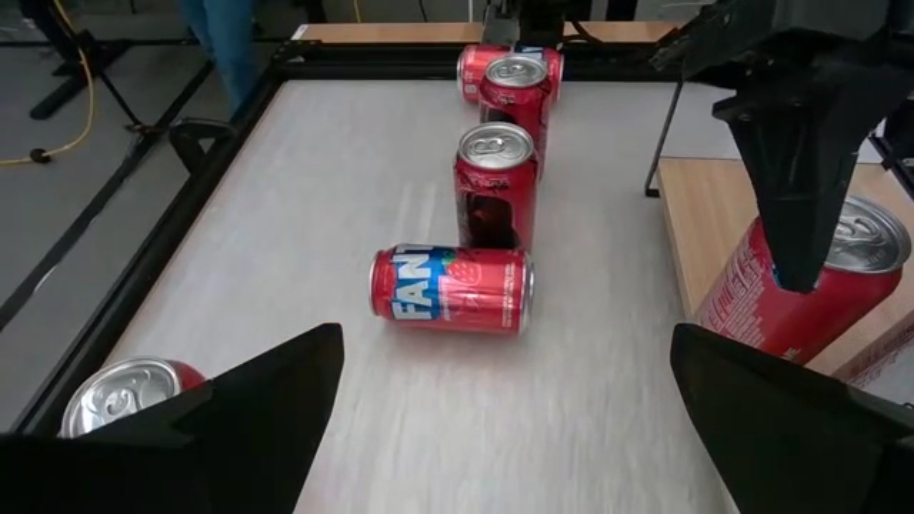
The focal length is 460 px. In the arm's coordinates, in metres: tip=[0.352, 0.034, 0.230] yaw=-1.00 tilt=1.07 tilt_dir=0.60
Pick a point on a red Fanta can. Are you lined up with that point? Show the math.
Red Fanta can: at (450, 289)
Going straight down, the gripper lands: below the image
Error right in the image ≈ -0.028 m
Error up in the image ≈ 0.150 m
Image right, in the arm's axes = (cos(yaw), sin(yaw)) = (cos(-1.00), sin(-1.00)) = (0.540, -0.841)
Image up, in the arm's axes = (-sin(yaw), cos(yaw)) = (0.841, 0.540)
Move = error right × image right + error up × image up = -0.028 × (0.540, -0.841) + 0.150 × (0.841, 0.540) = (0.111, 0.105) m
New position = tip + move = (0.352, 0.034) + (0.111, 0.105) = (0.463, 0.139) m
Distance to move = √(0.111² + 0.105²) = 0.153 m
Lined up (within 0.02 m)? 0.153 ≥ 0.02, so no
